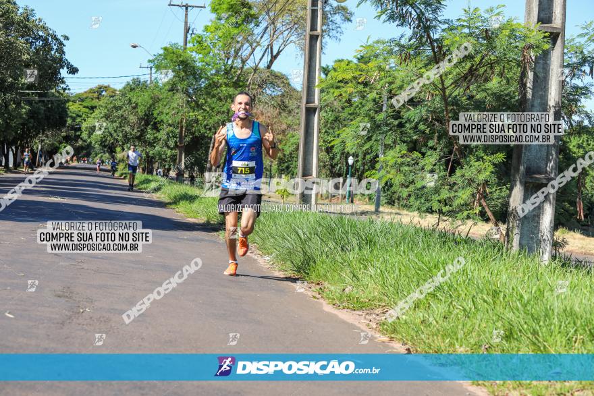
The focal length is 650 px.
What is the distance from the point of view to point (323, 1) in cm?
1277

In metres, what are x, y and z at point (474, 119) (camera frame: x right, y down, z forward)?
(2.22, -0.98, 8.05)

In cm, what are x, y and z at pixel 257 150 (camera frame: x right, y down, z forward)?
(-46, -55, 753)

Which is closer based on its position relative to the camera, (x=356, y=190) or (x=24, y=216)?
(x=24, y=216)

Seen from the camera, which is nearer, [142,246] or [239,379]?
[239,379]

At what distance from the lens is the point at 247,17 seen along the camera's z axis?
2583cm

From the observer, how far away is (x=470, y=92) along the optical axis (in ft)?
27.2

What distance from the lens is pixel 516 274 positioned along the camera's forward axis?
5.98 meters

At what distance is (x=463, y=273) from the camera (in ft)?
19.0

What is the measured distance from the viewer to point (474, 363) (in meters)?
4.19

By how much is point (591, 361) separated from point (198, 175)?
6322cm

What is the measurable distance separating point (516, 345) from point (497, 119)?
4.41 meters

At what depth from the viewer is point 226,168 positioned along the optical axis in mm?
7527

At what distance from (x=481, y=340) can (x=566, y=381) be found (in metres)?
0.75

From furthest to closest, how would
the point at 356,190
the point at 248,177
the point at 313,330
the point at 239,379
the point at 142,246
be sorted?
the point at 356,190
the point at 142,246
the point at 248,177
the point at 313,330
the point at 239,379

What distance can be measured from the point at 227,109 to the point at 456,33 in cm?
1817

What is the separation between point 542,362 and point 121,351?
2.62m

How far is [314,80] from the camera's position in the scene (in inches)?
490

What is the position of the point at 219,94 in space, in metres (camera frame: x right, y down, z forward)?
(-3.09, -4.12, 25.56)

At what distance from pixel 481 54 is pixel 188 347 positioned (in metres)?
5.14

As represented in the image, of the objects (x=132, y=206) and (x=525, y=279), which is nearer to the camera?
(x=525, y=279)

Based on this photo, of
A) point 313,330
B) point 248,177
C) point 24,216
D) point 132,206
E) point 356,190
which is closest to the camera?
point 313,330

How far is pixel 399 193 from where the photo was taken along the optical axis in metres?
8.34
